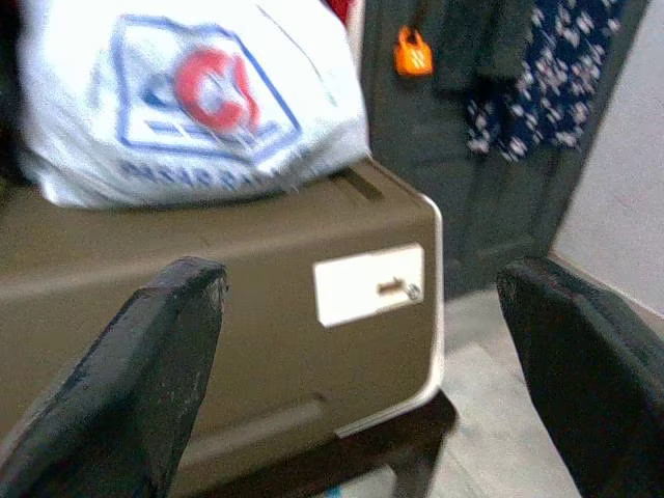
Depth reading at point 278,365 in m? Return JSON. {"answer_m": 0.34}
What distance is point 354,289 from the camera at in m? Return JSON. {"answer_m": 0.35}
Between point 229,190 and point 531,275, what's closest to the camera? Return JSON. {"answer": "point 531,275"}
